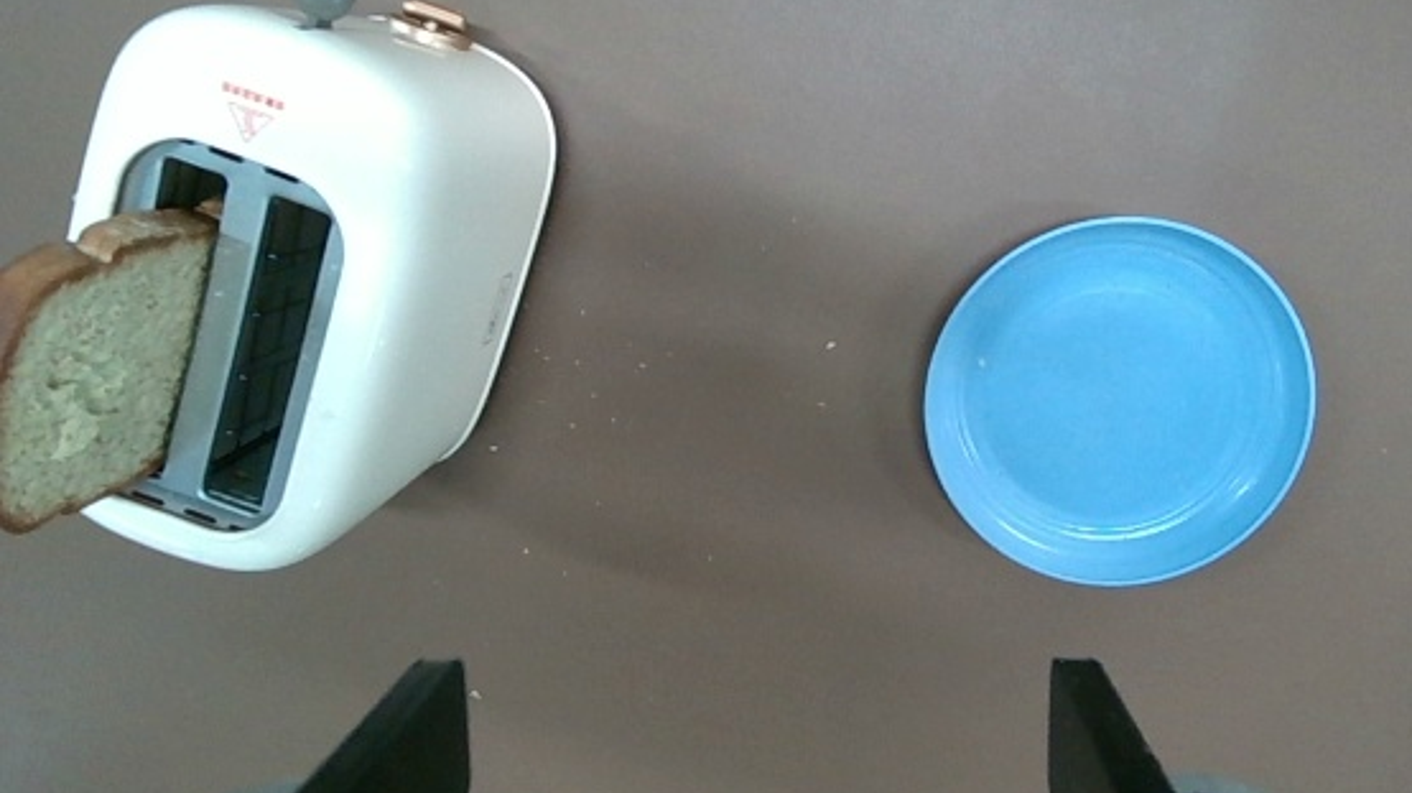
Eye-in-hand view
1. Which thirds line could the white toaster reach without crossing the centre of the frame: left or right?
left
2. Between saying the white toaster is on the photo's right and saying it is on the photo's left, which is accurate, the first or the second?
the second
